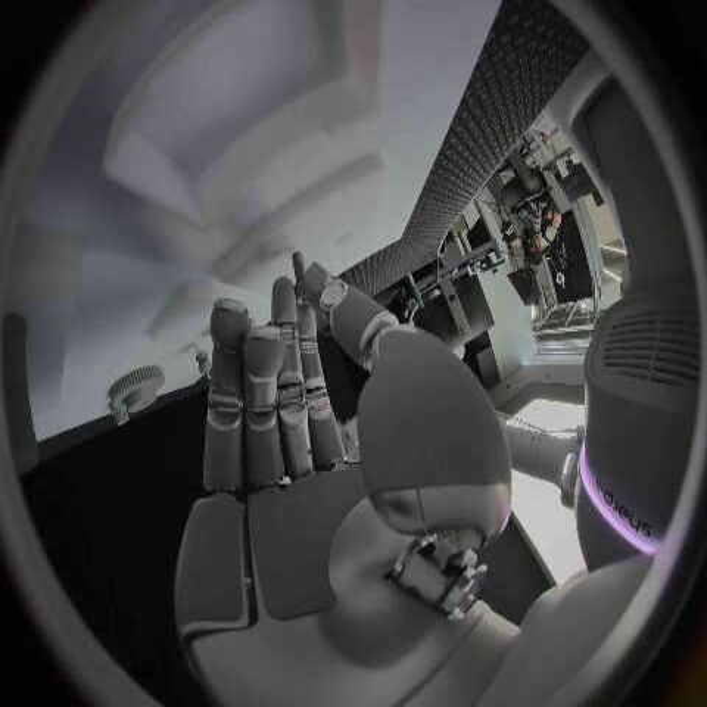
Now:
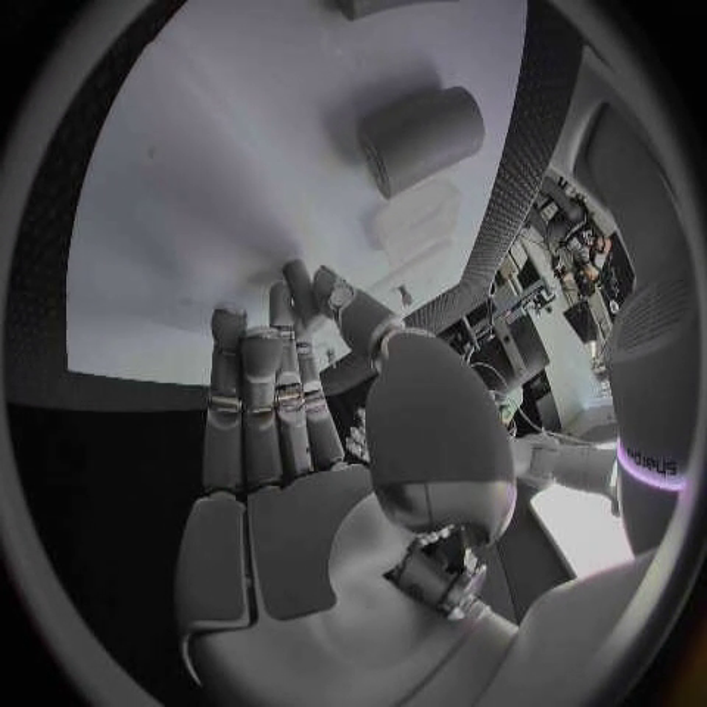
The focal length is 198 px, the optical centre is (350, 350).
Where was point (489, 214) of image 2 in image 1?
[459, 136]
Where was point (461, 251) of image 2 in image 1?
[405, 191]
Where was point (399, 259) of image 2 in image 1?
[263, 204]
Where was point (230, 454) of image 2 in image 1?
on the gripper
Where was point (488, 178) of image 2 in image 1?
[471, 46]
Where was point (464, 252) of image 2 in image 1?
[410, 195]
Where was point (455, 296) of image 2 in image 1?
[396, 255]
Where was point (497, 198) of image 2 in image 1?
[477, 108]
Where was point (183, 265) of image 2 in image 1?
moved
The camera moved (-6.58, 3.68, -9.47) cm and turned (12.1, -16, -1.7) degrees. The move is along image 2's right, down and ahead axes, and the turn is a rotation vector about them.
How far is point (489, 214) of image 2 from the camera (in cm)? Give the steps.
Match in image 1: (459, 136)
Lens distortion: too large to triangulate
Depth by eye ≈ 18.8 cm
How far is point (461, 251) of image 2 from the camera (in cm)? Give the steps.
Match in image 1: (405, 191)
Lens distortion: too large to triangulate
Depth by eye ≈ 23.4 cm
